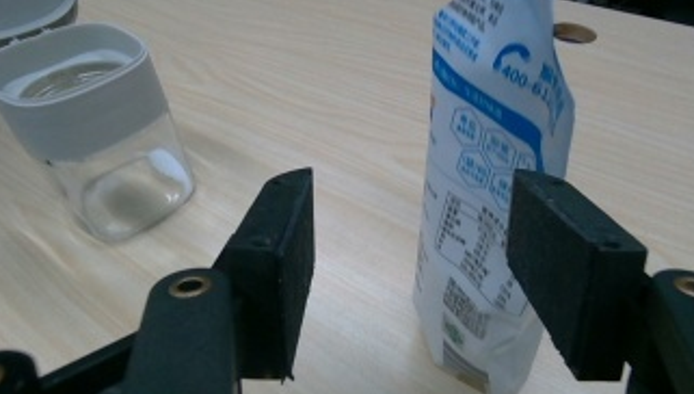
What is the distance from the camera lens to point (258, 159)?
0.34 m

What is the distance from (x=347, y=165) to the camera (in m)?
0.34

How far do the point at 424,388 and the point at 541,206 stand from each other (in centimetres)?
16.8

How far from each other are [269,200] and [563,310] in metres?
0.05

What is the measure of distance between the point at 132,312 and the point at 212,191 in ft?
0.31

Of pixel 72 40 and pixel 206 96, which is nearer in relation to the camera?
pixel 72 40

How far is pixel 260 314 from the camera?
0.07 meters

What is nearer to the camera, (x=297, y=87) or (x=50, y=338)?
(x=50, y=338)

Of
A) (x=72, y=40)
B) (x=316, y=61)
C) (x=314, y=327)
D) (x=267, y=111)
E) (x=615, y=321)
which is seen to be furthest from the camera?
(x=316, y=61)

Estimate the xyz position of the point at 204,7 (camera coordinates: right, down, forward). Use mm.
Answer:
(-163, -217, 537)

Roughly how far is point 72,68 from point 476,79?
252 mm

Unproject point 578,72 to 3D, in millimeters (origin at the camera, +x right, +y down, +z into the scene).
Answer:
(213, -114, 416)

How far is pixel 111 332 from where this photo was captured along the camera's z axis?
9.95 inches

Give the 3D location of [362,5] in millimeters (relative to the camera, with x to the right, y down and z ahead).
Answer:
(18, -221, 533)

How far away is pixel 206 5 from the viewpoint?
0.54m

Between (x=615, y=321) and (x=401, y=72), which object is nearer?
(x=615, y=321)

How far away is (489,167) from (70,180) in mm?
226

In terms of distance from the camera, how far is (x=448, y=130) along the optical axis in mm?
148

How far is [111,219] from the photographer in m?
0.28

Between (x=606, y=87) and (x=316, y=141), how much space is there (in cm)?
26.0

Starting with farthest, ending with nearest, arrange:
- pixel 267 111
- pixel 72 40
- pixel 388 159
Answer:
1. pixel 267 111
2. pixel 388 159
3. pixel 72 40

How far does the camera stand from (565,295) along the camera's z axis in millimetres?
72

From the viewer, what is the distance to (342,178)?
327 millimetres
